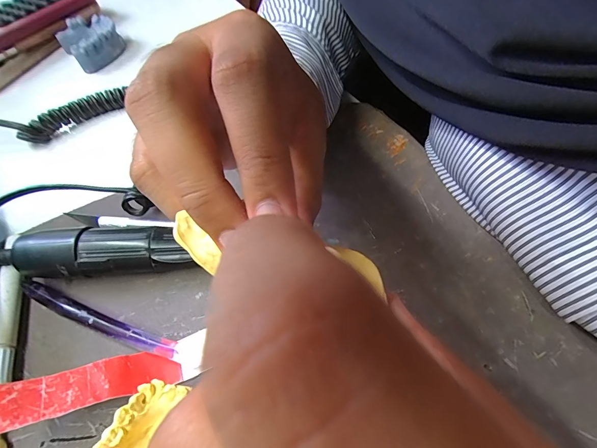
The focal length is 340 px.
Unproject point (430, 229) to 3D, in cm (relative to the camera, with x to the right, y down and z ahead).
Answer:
(8.1, 0.3, 20.8)

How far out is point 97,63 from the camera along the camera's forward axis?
12.73 inches

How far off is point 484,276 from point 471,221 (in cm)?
3.8

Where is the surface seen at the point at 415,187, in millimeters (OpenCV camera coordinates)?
(79, -25, 227)

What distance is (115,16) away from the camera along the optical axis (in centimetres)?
40.9

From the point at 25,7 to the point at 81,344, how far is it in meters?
0.37

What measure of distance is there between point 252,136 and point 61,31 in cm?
37.9

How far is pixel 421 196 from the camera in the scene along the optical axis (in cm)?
22.2

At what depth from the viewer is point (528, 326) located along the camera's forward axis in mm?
171

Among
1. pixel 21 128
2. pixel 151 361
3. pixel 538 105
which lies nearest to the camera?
pixel 538 105

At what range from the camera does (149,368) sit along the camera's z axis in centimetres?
16.5

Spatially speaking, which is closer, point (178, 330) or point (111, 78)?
point (178, 330)

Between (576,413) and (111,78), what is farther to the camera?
(111,78)

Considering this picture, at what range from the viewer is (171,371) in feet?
0.55

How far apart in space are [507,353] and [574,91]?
0.391 ft

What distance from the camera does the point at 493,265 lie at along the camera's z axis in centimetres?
19.2

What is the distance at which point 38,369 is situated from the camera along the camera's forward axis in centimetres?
17.1

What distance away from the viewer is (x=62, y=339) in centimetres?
17.9

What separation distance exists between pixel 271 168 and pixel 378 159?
176mm

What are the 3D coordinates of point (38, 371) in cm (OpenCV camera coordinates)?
(-13.1, 7.5, 17.0)

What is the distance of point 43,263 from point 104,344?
0.06 m

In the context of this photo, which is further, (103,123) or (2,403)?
(103,123)

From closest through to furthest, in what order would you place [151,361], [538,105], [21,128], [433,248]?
[538,105], [151,361], [433,248], [21,128]
